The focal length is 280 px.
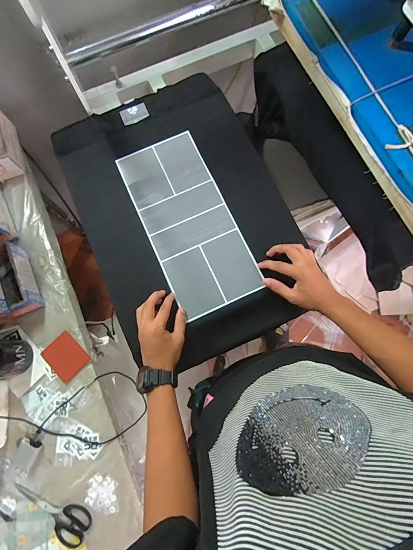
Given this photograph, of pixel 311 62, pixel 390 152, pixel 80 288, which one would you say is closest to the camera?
pixel 390 152

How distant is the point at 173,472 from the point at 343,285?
1289mm

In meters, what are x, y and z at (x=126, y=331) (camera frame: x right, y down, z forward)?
(-0.151, 0.106, 0.524)

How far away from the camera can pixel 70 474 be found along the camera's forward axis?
0.594 m

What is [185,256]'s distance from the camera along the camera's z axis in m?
0.565

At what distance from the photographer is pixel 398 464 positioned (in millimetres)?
209

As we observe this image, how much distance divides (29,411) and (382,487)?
2.256 feet

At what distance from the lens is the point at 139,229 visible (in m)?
0.569

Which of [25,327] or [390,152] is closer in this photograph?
[390,152]

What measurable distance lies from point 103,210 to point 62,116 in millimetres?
502

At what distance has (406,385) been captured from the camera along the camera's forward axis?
405 millimetres

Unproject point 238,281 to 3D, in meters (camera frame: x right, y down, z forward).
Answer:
(0.061, 0.014, 0.552)

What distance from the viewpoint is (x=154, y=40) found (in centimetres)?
76.8

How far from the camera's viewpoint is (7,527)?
1.875 feet

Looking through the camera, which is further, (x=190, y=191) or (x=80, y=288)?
(x=80, y=288)

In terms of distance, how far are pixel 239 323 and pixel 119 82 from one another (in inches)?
28.98

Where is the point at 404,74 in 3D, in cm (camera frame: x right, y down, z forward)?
(34.9, -35.6, 50.8)

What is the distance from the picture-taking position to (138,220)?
0.573 meters

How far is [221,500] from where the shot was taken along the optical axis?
0.277 m

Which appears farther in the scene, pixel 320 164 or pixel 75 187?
pixel 320 164

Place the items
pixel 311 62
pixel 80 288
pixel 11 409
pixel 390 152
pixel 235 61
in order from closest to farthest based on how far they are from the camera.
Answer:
pixel 390 152 → pixel 311 62 → pixel 11 409 → pixel 235 61 → pixel 80 288

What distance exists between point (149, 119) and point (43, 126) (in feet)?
1.431

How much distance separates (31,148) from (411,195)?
102.2 centimetres
